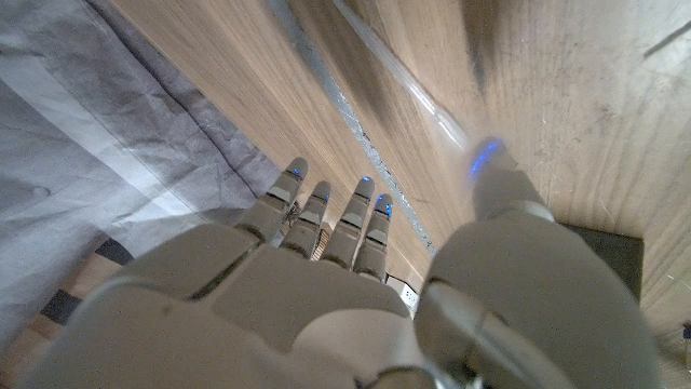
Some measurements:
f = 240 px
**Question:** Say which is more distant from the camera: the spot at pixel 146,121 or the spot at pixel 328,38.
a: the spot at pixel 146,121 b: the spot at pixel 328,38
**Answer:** a

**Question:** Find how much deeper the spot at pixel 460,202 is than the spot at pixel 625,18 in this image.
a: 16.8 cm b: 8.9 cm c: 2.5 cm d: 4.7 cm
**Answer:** a

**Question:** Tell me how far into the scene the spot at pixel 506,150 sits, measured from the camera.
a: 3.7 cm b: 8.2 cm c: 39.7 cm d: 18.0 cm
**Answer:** d

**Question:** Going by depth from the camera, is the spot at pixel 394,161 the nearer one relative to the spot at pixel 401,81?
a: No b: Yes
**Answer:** a

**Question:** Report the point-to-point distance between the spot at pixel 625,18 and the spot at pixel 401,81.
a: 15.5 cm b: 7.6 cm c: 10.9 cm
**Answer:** c

